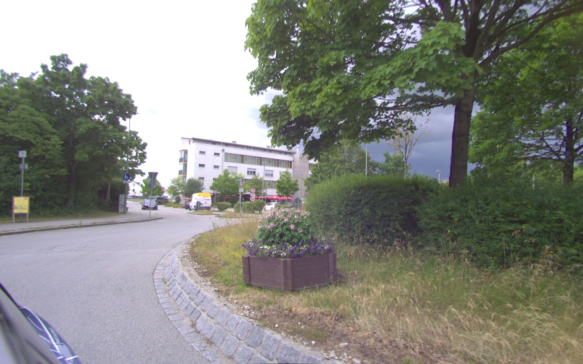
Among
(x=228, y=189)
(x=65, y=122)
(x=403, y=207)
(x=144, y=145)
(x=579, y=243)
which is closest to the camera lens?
(x=579, y=243)

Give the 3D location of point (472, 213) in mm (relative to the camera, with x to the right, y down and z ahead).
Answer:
(2944, 503, 4813)

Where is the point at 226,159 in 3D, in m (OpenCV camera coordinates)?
(-14.16, -4.83, 70.85)

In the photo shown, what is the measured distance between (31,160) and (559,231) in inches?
889

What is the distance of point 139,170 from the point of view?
1065 inches

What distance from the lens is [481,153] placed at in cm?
1266

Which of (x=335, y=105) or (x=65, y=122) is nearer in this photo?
(x=335, y=105)

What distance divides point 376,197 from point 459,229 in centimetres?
178

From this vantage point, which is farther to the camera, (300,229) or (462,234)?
(300,229)

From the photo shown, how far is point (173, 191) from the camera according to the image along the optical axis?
208 feet

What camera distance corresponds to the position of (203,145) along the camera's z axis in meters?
69.0

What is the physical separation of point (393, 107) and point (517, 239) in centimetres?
303

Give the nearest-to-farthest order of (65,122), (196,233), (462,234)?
(462,234)
(196,233)
(65,122)

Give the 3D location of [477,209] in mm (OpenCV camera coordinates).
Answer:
(3017, 436, 4787)

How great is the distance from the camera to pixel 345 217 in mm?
6268

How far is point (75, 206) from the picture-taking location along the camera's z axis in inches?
805

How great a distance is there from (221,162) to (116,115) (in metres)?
50.3

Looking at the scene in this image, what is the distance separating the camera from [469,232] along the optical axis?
4801 mm

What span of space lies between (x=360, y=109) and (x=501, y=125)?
508cm

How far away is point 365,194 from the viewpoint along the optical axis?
20.7ft

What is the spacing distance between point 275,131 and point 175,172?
7428 cm

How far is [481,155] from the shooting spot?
1258 centimetres

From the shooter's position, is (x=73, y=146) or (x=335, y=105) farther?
(x=73, y=146)
